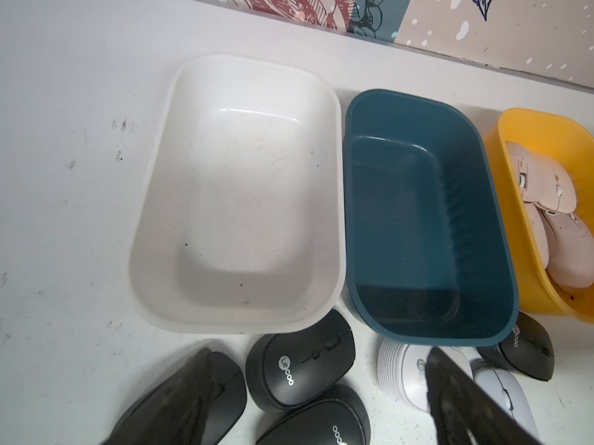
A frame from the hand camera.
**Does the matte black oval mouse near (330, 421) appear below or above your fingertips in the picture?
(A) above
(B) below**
B

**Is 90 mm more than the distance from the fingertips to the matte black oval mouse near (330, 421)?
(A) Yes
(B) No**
B

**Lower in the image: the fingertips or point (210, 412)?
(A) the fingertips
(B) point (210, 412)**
B

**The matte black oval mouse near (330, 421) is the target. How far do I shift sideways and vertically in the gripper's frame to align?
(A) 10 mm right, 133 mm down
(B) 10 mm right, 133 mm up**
A

